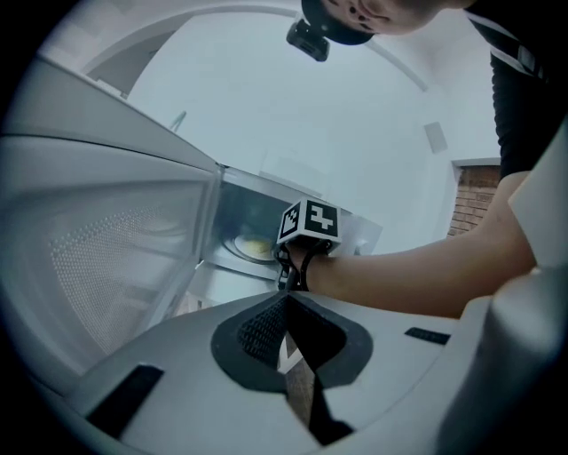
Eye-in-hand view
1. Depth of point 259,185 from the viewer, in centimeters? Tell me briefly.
Seen from the camera, point 259,185 lies at a depth of 26.9 centimeters.
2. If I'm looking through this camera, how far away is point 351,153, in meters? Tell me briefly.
Looking through the camera, point 351,153 is about 0.612 meters away.
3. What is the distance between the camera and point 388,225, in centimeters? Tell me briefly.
Point 388,225 has a depth from the camera of 71.5 centimeters.
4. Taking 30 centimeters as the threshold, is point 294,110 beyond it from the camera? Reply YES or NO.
YES
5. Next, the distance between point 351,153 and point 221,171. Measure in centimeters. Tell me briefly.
Measured in 3D, the distance from point 351,153 to point 221,171 is 65.9 centimeters.
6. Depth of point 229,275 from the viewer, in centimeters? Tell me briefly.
Relative to the camera, point 229,275 sits at a depth of 32.2 centimeters.
